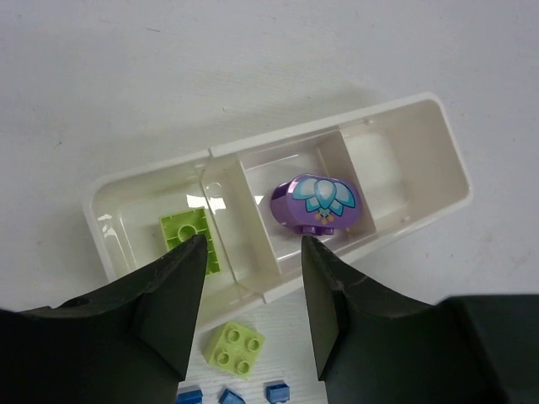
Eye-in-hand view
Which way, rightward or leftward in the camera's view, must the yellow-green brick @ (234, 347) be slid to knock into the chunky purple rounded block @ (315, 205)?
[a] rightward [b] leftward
[a]
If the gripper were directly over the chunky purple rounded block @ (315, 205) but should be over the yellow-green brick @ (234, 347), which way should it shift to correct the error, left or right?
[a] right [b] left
[b]
